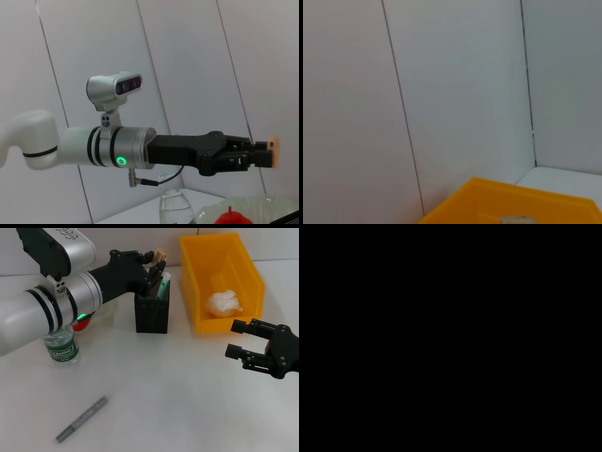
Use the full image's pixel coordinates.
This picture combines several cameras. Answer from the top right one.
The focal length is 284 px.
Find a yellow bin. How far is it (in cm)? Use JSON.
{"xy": [508, 198], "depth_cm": 43.4}
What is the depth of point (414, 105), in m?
0.430
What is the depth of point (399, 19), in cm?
40.4
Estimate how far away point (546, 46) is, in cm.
66.3
